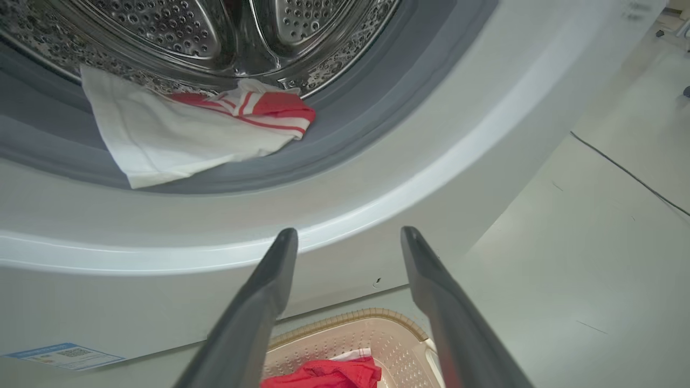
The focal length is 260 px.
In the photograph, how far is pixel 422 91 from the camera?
7.56 inches

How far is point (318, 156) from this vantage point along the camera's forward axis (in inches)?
8.34

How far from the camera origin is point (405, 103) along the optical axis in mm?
196

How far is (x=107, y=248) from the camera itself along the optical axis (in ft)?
0.653

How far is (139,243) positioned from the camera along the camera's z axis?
20.9 cm

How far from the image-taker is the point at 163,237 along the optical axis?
0.704 ft

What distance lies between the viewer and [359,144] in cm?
21.2
